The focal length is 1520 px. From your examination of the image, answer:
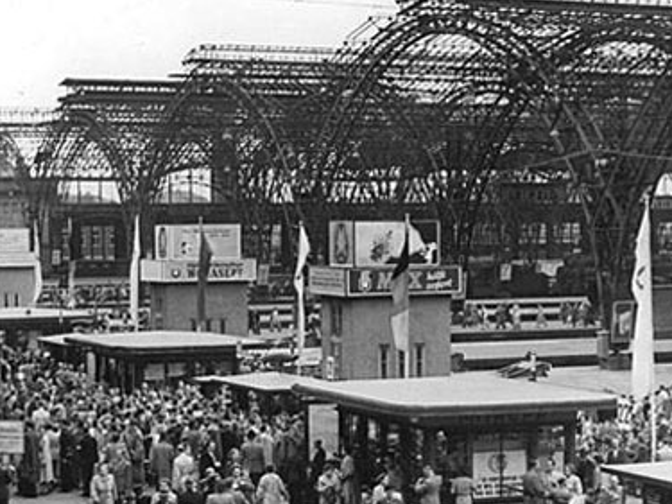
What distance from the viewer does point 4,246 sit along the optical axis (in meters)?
68.0

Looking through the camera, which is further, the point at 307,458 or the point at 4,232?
the point at 4,232

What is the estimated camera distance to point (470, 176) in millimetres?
72661

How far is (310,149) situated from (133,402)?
36.7 m

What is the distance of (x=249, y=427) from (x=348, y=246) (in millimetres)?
14145

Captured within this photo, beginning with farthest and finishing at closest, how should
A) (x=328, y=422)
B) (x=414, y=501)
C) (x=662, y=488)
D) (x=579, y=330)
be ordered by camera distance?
1. (x=579, y=330)
2. (x=328, y=422)
3. (x=414, y=501)
4. (x=662, y=488)

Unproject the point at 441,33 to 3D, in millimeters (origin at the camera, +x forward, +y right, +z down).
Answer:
(56269, 3881, -8025)

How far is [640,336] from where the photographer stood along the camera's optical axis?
22.2 meters

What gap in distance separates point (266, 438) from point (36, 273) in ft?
99.9

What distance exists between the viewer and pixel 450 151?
260 feet

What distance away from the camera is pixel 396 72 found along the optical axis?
218ft

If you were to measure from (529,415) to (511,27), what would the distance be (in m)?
36.2

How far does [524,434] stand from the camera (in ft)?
77.1

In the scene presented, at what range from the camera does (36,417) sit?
28.4 meters

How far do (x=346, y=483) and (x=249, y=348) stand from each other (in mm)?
26086

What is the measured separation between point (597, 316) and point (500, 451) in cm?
4595

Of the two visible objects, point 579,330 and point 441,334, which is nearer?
point 441,334

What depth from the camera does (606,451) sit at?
27.5 meters

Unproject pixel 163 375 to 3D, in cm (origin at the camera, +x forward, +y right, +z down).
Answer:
(3894, -442, 318)

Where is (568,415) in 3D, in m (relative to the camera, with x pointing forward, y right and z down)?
(23.64, 3.62, 2.54)

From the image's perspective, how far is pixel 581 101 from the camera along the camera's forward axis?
6495 cm

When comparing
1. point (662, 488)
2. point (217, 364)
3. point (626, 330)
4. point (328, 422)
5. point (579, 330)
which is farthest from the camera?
point (579, 330)

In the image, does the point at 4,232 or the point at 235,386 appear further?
the point at 4,232
